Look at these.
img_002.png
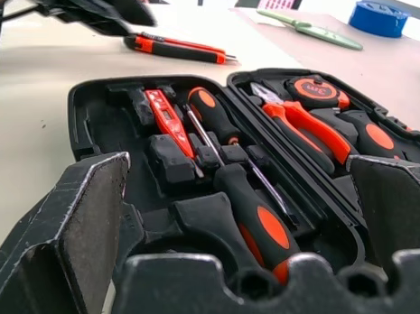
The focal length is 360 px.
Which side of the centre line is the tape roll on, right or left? right
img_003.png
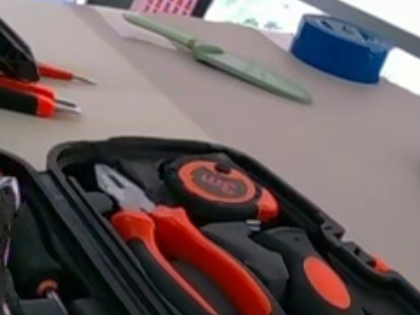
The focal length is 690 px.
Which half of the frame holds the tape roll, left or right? right
